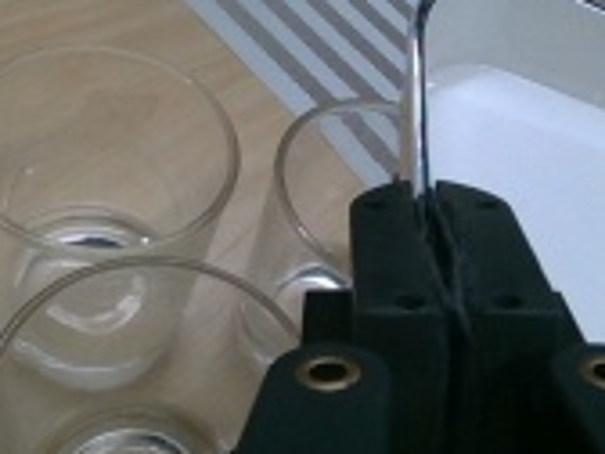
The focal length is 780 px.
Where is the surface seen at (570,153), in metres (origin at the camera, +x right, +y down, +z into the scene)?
(0.068, -0.019, 0.193)

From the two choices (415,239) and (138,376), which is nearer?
(415,239)

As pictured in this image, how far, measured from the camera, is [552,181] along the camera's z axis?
187mm

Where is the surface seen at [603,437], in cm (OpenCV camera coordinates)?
(2.4, 1.7, 6.2)

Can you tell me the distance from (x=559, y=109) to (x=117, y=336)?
13.1 centimetres

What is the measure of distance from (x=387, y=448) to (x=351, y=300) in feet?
0.099

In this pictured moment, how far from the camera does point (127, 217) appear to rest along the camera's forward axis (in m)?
0.273

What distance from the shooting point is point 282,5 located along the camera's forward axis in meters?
0.396

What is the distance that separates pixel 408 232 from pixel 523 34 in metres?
0.109

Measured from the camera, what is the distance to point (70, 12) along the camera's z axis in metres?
0.352

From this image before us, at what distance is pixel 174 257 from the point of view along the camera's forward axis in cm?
19.3

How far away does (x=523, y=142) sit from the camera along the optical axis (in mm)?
190

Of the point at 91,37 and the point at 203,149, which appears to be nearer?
the point at 203,149

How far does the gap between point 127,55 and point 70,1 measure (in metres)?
0.148

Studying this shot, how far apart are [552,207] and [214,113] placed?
99 mm

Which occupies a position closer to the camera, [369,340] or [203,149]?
[369,340]

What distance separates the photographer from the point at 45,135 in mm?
241

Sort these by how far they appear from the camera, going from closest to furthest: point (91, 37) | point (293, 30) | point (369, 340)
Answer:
point (369, 340) < point (91, 37) < point (293, 30)

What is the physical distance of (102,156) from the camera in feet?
0.837

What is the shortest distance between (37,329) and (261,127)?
17.9cm

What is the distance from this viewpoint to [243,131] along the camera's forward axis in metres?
0.338

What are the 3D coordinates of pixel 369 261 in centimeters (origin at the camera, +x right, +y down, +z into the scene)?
(0.8, 0.4, 9.1)

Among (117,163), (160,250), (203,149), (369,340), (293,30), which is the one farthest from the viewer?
(293,30)
